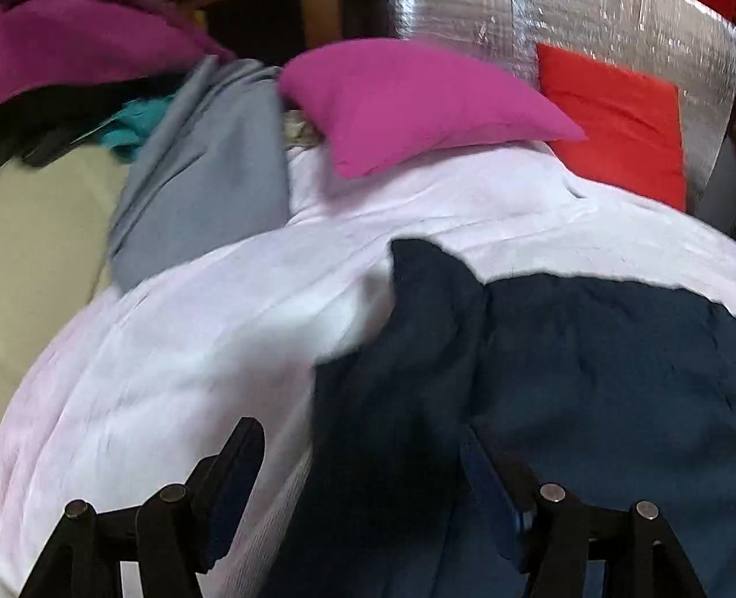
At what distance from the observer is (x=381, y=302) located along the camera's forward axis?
31.0 centimetres

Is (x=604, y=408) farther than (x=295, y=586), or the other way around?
(x=604, y=408)

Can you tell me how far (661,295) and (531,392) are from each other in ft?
0.544

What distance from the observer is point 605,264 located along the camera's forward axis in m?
0.377

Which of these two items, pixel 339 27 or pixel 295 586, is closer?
pixel 295 586

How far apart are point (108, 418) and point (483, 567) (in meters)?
0.303

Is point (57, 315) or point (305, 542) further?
point (57, 315)

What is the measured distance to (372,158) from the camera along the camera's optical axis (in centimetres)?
34.9

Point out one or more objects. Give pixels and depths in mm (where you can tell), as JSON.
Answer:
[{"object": "grey cloth", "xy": [199, 179], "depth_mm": 401}, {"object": "silver foil panel", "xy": [474, 7]}, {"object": "red cushion", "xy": [617, 121], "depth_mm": 555}, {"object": "magenta pillow", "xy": [417, 98], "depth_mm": 351}, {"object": "dark navy garment", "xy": [589, 397], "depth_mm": 171}, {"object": "purple garment", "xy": [43, 41]}]

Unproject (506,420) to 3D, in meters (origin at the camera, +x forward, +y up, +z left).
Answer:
(0.171, -0.064, -0.075)

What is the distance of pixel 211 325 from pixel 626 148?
810mm

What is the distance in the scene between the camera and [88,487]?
185 mm

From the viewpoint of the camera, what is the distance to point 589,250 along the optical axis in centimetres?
39.7

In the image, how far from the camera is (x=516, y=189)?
44.0cm

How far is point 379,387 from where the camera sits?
19.3cm

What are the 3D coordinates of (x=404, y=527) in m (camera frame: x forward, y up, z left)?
(0.142, -0.108, -0.018)

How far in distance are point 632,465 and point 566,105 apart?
747 millimetres

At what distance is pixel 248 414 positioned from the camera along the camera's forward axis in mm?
235
